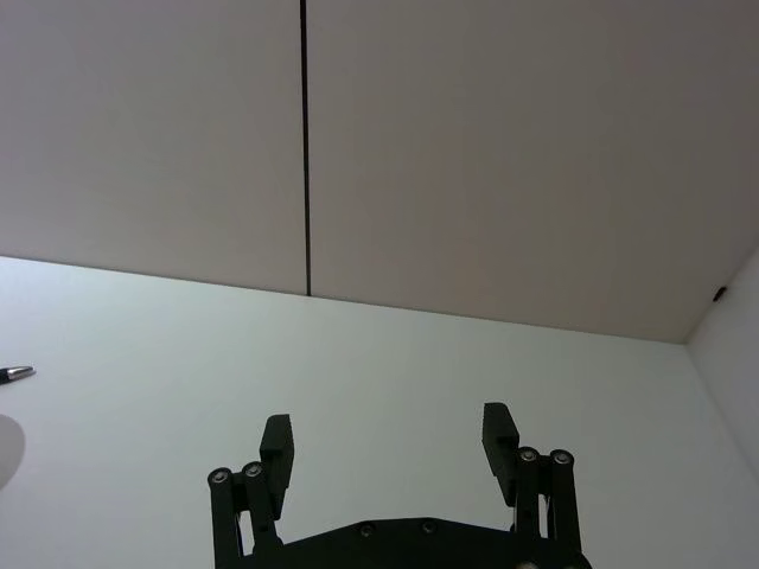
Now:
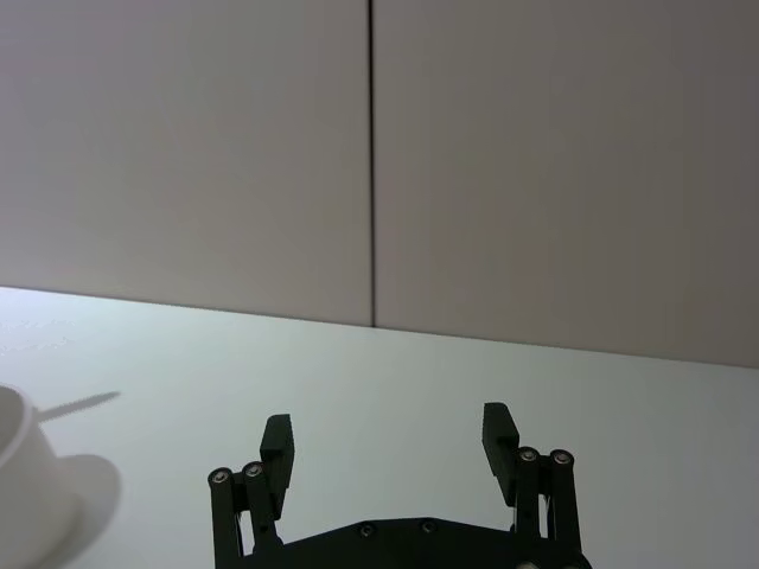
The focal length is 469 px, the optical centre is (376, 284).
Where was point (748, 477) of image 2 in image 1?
[651, 435]
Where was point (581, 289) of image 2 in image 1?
[510, 260]
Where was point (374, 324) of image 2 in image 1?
[309, 292]
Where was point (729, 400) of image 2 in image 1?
[641, 368]
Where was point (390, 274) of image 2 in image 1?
[325, 241]
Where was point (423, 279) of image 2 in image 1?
[358, 246]
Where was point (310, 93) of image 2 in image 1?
[241, 46]
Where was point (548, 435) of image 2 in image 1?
[473, 400]
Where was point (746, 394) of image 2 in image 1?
[656, 363]
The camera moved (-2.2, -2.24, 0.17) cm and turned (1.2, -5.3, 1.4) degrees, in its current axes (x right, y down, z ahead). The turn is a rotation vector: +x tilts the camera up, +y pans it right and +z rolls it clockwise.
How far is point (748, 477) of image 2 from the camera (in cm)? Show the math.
Match in image 1: (651, 435)
Lens distortion: small
Corrected for the turn = (651, 435) rotated by (-1.2, 5.3, -1.4) degrees = (719, 448)
Disparity in x = 719 − 748 = -29 px
Pixels from centre = 719 − 376 = 343 px
Depth = (focal length × move right − pixels from centre × move ahead) / disparity = (469 × (-2.2) − 343 × 0.17) / (-29) = (-1031.8 − 58.31) / (-29) = -1090.11 / (-29) = 37.6 cm
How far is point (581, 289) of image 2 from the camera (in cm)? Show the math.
Match in image 1: (510, 260)
Lens distortion: small
Corrected for the turn = (510, 260) rotated by (-1.2, 5.3, -1.4) degrees = (558, 265)
Disparity in y = 265 − 289 = -24 px
Pixels from centre = 265 − 284 = -19 px
Depth = (focal length × move down − pixels from centre × move ahead) / disparity = (469 × (-2.24) − (-19) × 0.17) / (-24) = (-1050.56 − (-3.23)) / (-24) = -1047.33 / (-24) = 43.6 cm
